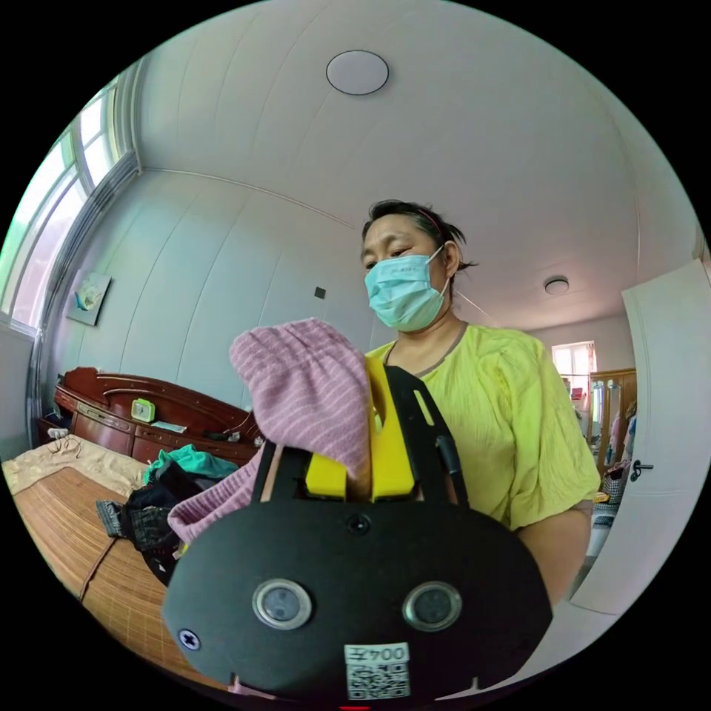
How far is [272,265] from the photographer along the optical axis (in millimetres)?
2039

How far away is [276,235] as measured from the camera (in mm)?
2080

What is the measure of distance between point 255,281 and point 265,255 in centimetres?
34.5

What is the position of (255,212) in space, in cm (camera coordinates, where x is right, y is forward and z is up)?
(-128.6, 197.9, 181.3)

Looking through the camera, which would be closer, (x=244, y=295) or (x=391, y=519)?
(x=391, y=519)

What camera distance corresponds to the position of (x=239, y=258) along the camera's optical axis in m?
1.870

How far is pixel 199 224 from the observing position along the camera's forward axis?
165.3cm

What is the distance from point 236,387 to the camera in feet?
5.732

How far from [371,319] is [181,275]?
7.394 ft

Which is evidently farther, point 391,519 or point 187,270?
point 187,270

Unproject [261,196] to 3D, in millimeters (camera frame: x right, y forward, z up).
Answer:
(-1296, 2017, 2134)

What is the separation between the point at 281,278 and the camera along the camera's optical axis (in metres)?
2.070

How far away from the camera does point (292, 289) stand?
2.119m

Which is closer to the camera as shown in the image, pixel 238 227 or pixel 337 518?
pixel 337 518

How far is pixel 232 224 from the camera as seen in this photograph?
1.845 m

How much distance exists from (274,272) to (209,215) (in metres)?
1.197

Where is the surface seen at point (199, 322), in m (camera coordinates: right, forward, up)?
(-1.556, 1.636, 0.371)

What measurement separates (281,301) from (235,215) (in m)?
1.321

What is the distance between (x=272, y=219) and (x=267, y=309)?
1207 mm

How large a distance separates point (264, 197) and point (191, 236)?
1.070 meters

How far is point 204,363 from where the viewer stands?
1.628 metres
